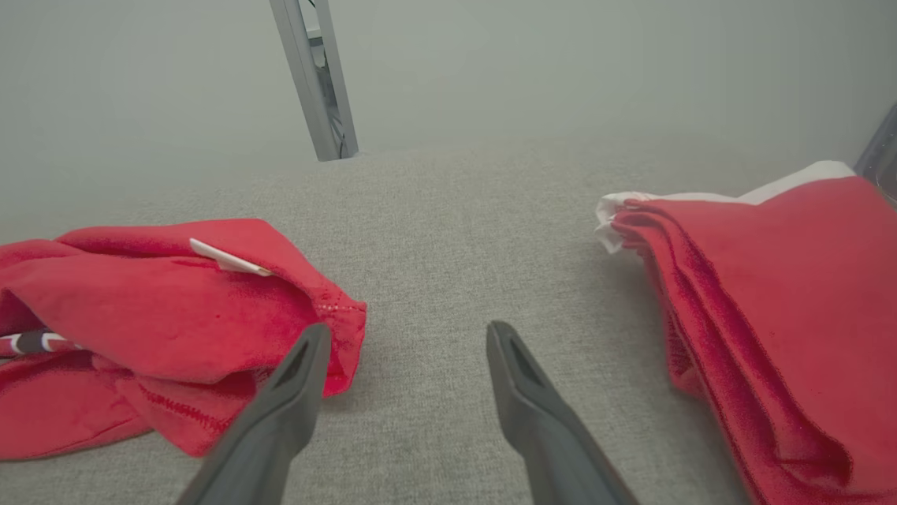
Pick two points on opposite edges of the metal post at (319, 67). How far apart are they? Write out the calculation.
Actual span: about 7.3 cm
Opposite edges: (292, 74), (339, 63)
Apparent span = sqrt((339 - 292)^2 + (74 - 63)^2) = 48 px
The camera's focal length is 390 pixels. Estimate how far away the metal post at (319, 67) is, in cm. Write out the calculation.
Distance from the camera = focal length * actual span / apparent span = 390 * 7.3 / 48 = 59.3 cm
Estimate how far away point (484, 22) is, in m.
0.54
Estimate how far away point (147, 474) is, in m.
0.15
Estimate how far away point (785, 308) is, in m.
0.12
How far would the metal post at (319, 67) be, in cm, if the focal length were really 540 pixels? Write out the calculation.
Distance from the camera = focal length * actual span / apparent span = 540 * 7.3 / 48 = 82.1 cm
